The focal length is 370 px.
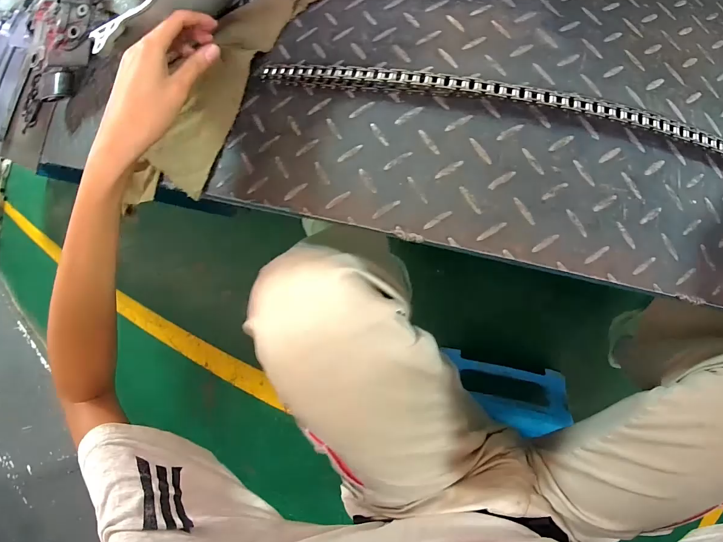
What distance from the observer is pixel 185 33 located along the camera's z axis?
0.924ft

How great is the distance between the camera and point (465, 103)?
10.11 inches

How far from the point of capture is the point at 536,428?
0.520 m

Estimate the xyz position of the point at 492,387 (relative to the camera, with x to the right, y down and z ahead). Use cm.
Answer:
(28.1, 26.0, 75.2)

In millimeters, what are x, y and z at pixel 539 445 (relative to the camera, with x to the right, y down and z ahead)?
(251, 261, 456)

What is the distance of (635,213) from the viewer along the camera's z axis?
0.701ft

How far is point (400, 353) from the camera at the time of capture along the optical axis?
30.6 centimetres

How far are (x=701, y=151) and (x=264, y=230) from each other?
100.1 centimetres

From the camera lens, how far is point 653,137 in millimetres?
206

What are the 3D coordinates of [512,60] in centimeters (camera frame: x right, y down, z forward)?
(11.8, -16.7, 24.4)

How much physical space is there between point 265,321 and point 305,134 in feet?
0.519

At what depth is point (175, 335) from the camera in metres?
1.292

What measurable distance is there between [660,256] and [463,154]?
0.556 feet

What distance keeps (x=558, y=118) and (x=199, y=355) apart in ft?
4.360

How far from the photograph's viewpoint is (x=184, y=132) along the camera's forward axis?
0.348 meters

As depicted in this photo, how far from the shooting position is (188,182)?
342 millimetres

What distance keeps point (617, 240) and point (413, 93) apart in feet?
0.628
